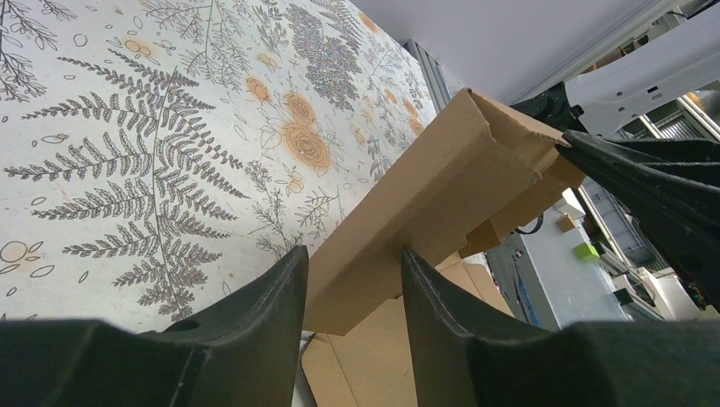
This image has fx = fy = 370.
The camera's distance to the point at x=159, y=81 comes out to 21 cm.
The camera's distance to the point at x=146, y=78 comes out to 21 cm.
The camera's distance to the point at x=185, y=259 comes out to 17 cm.
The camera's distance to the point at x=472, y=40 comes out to 70 cm.
